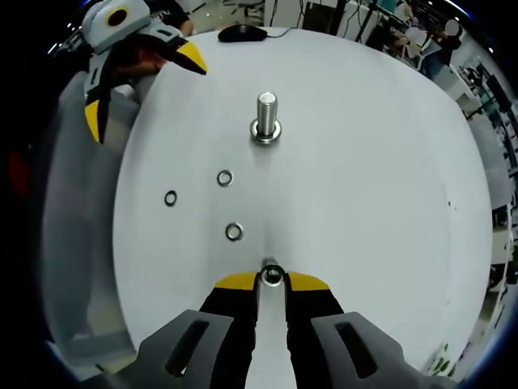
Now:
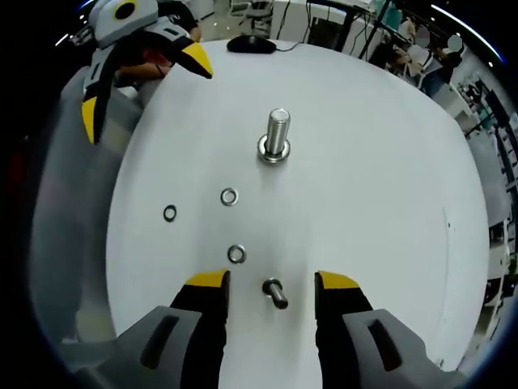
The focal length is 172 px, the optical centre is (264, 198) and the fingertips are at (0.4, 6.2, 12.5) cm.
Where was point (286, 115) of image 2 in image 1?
[273, 98]
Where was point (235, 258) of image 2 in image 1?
[232, 236]
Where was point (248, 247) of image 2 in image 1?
[245, 225]
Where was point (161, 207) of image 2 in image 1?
[162, 193]
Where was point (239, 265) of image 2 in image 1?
[236, 242]
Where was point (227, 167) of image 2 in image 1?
[222, 150]
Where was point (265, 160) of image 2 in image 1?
[258, 142]
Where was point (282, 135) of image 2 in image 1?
[271, 117]
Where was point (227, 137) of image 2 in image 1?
[221, 123]
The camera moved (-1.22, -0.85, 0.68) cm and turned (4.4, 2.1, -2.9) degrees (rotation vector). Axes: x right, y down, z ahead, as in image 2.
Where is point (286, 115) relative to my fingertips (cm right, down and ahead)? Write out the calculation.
Same point in image 1: (273, 98)
Lens distortion: large, but it has little effect on this depth
Without the rotation = (273, 98) rotated by (-4.4, -2.1, 2.9) degrees = (271, 115)
Shift in x = 271 - 286 = -15 px
Pixels from centre = 271 - 264 = 7 px
Depth = (focal length * move right - pixels from centre * move ahead) / shift = (172 * (-1.22) - 7 * 0.68) / (-15) = (-209.84 - 4.76) / (-15) = -214.6 / (-15) = 14.3 cm
Right of the camera ≈ 2.0 cm
Down from the camera ≈ -7.5 cm
From the fingertips = (right, down, depth) - fingertips = (2.0, -7.5, 14.3) - (0.4, 6.2, 12.5) = (1.6, -13.7, 1.8) cm
Would closing now pinch that exact spot? no
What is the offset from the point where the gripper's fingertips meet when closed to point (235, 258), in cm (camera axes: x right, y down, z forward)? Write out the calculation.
Same point in image 1: (232, 236)
Lens distortion: too large to triangulate
Depth ≈ 16.1 cm
Right of the camera ≈ -2.9 cm
Down from the camera ≈ 5.9 cm
From the fingertips = (right, down, depth) - fingertips = (-2.9, 5.9, 16.1) - (0.4, 6.2, 12.5) = (-3.3, -0.3, 3.6) cm
Would closing now pinch that exact spot? no
